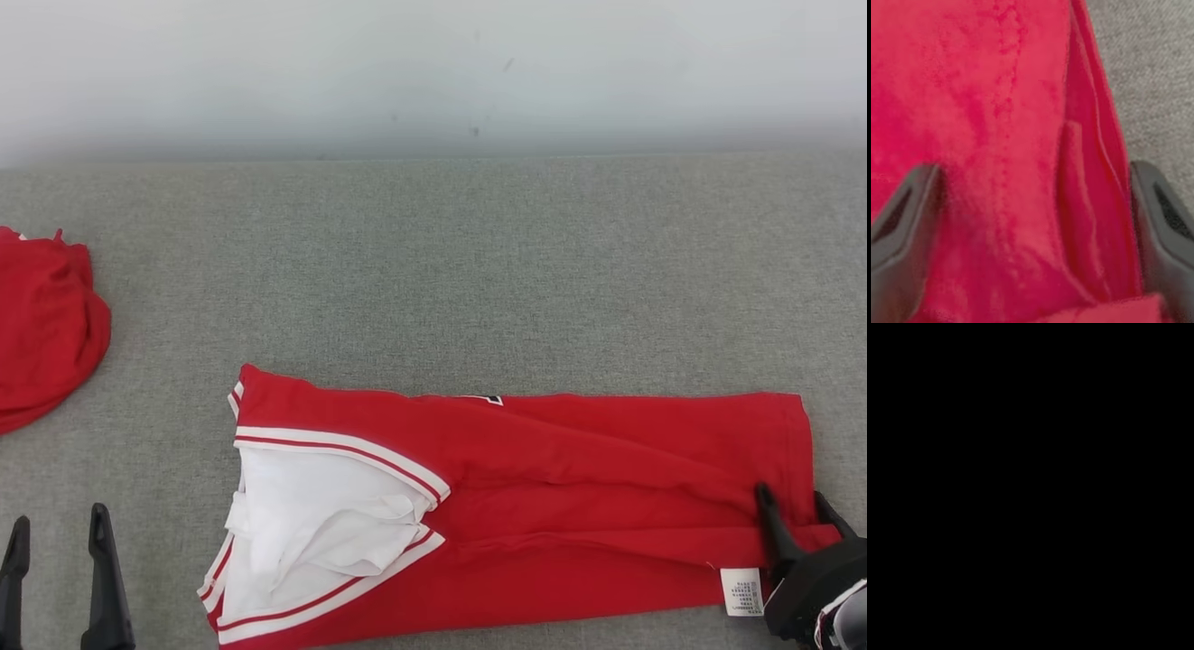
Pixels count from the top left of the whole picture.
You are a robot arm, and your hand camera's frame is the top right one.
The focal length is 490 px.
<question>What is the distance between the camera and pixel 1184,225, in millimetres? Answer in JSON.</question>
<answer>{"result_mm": 86}</answer>
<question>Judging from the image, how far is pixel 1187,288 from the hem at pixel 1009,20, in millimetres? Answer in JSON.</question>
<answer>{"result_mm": 68}</answer>
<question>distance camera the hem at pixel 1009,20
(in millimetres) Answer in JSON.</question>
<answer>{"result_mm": 108}</answer>
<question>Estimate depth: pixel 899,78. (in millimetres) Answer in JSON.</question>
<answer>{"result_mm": 113}</answer>
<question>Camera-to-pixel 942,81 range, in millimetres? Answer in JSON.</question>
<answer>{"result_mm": 109}</answer>
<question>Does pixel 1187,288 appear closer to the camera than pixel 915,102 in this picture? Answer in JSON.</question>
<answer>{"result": true}</answer>
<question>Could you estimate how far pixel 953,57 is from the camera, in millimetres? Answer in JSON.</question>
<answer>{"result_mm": 110}</answer>
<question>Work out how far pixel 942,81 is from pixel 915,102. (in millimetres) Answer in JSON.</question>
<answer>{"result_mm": 8}</answer>
